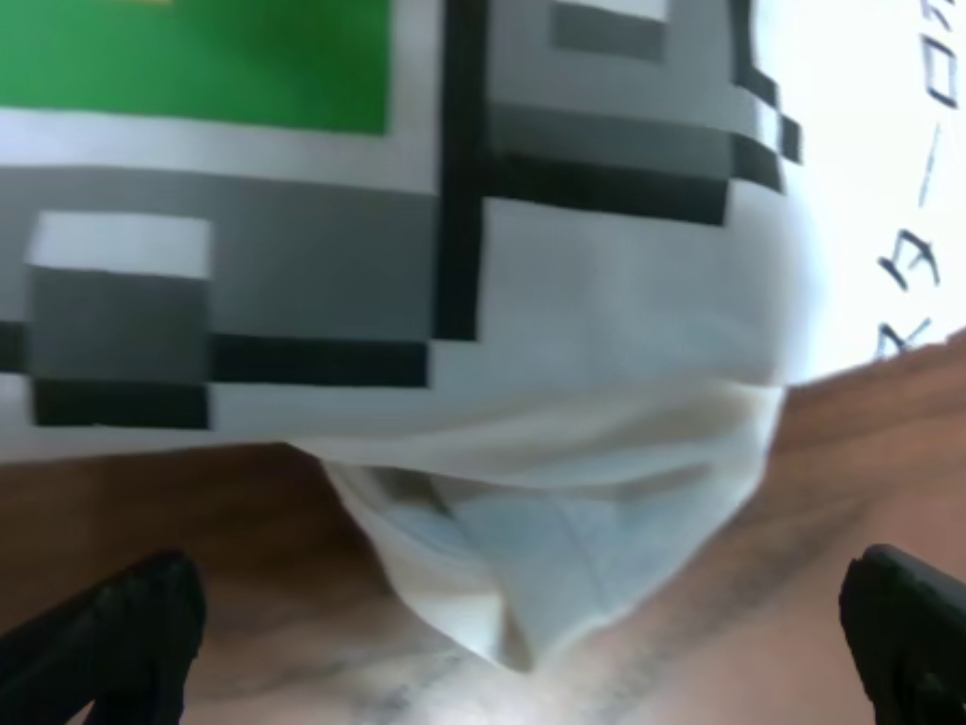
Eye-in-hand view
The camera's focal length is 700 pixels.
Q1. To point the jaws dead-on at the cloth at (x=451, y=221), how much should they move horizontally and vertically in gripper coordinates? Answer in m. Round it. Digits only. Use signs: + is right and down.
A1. [-0.01, -0.05]

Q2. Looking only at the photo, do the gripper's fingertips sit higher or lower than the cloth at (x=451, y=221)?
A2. lower

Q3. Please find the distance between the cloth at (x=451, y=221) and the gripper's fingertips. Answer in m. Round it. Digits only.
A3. 0.05

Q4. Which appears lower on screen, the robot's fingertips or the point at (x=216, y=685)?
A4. the point at (x=216, y=685)

